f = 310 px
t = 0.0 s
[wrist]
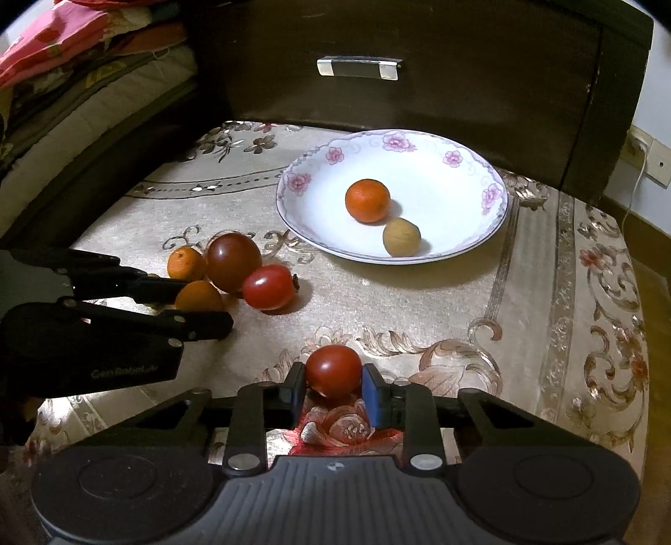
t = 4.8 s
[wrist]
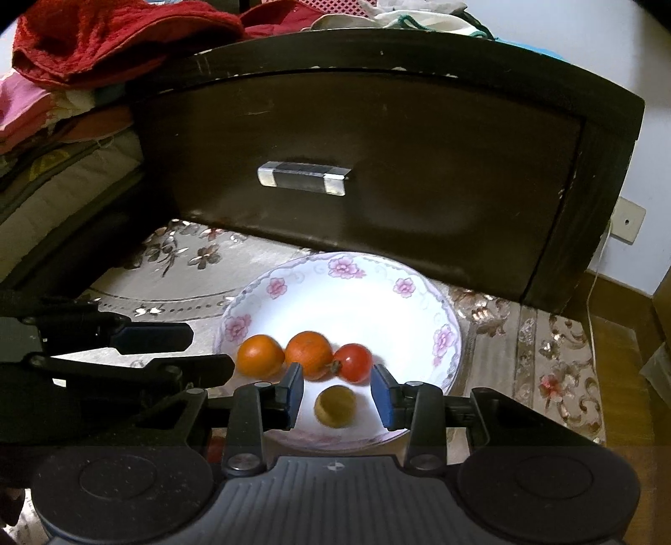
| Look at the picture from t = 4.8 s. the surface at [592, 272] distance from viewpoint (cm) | 54.5 |
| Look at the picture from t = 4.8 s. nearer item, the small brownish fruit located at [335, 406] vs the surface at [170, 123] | small brownish fruit located at [335, 406] |
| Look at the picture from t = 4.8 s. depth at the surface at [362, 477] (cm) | 5.1 |
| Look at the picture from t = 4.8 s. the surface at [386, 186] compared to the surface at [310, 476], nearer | surface at [310, 476] |
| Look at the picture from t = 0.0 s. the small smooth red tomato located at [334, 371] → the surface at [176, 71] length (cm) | 48.0 |
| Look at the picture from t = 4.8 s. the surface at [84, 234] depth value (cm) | 30.8 |
